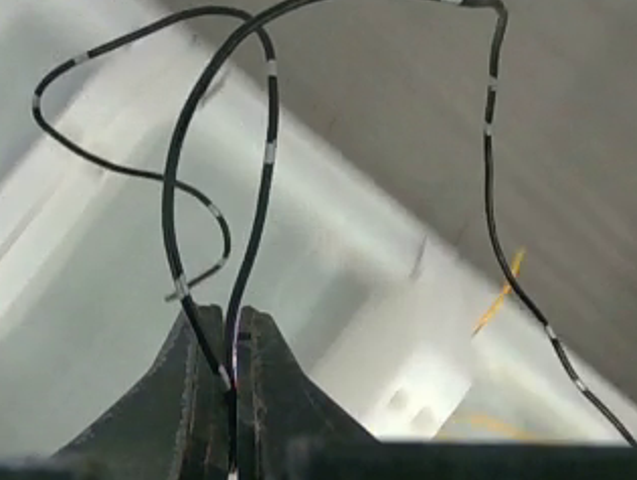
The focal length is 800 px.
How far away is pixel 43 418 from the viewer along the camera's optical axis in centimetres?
28.3

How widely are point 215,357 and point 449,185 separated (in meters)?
0.217

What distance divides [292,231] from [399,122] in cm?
6.2

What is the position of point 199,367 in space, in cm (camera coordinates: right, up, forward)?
(-1.7, -1.8, 11.1)

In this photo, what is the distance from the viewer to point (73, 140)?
0.700 feet

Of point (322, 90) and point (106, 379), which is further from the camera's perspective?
point (322, 90)

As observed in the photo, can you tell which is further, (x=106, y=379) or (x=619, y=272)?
(x=619, y=272)

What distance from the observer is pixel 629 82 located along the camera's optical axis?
0.341m

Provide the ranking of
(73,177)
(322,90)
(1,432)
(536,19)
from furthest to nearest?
1. (536,19)
2. (322,90)
3. (1,432)
4. (73,177)

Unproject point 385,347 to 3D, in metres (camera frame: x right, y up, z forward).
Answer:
(0.021, -0.034, 0.255)

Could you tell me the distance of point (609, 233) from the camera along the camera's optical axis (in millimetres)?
338

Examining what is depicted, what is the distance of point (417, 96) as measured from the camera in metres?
0.319

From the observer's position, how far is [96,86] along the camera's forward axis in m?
0.218

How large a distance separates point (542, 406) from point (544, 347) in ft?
0.067

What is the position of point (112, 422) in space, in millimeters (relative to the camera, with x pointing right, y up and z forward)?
(-24, -21, 90)

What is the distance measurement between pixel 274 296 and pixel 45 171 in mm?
115

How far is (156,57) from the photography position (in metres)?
0.243

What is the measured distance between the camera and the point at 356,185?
0.272 meters

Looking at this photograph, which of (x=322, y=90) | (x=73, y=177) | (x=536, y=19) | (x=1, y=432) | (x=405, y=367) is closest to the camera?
(x=73, y=177)

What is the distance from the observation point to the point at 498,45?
1.073 ft

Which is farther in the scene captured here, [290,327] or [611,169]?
[611,169]

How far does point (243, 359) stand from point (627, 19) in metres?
0.285

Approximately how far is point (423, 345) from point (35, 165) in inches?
4.84
